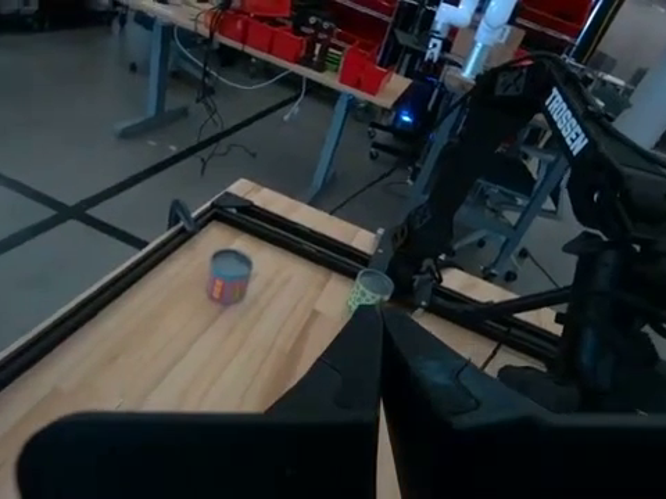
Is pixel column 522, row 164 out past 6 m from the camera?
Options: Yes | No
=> No
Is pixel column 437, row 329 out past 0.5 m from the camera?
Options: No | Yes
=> Yes
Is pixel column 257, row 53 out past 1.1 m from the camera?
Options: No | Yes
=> Yes
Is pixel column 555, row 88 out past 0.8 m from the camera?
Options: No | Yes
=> No
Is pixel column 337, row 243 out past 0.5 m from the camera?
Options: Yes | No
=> Yes
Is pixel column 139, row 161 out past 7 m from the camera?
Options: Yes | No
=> No
